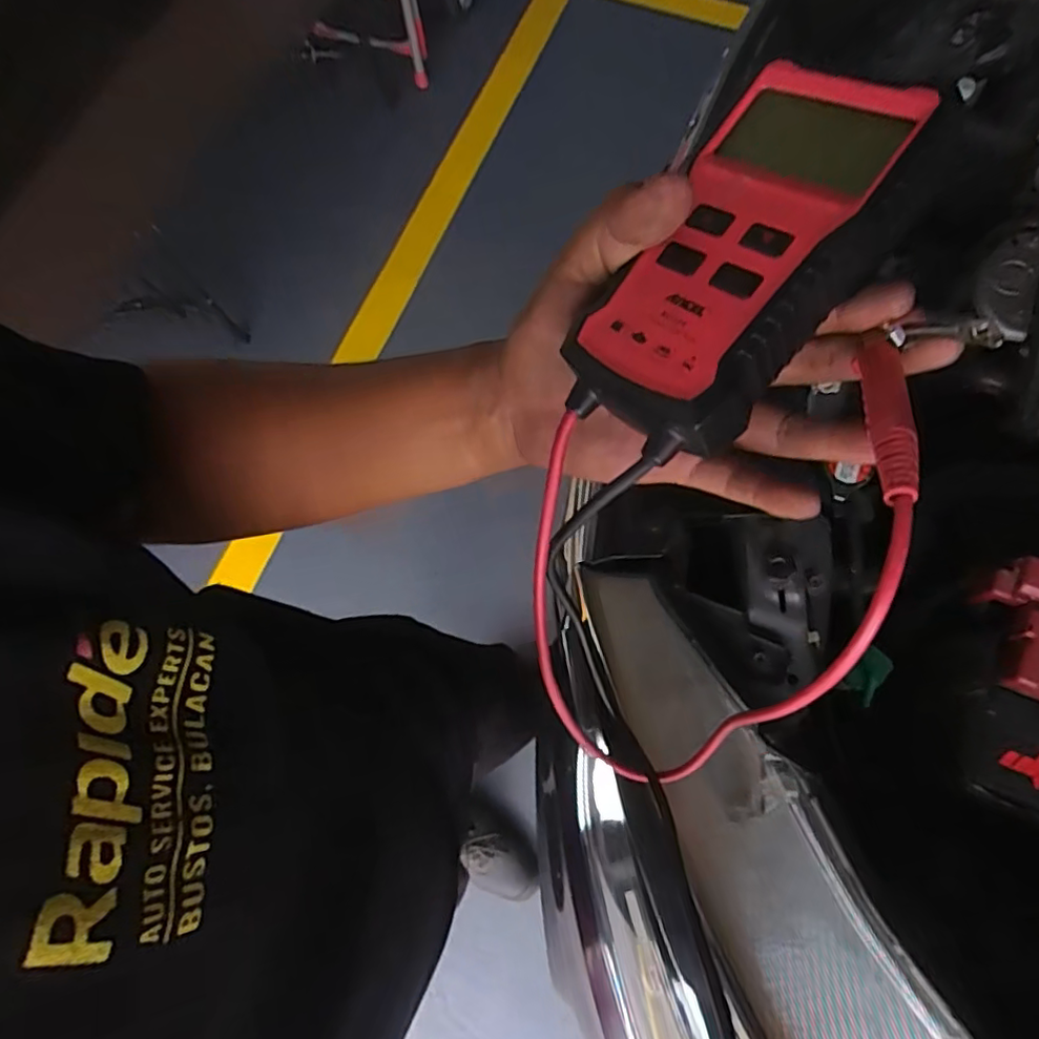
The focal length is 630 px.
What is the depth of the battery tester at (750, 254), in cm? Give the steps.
Endpoints: (888, 86), (627, 425)
Actual span: about 15.7 cm
Span in pixels = sqrt((888 - 627)^2 + (425 - 86)^2) = 428 px
Distance = focal length * actual span / span in pixels = 630 * 15.7 / 428 = 23.1 cm
